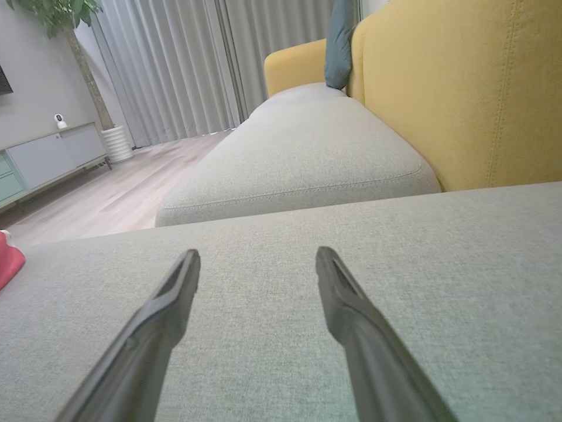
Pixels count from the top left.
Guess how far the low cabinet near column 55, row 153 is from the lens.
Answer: 224 cm.
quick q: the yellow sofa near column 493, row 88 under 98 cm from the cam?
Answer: Yep.
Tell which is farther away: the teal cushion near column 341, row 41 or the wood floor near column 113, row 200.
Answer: The wood floor.
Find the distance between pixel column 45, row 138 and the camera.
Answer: 216 cm.
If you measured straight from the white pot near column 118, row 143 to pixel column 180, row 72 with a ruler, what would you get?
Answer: 115 cm.
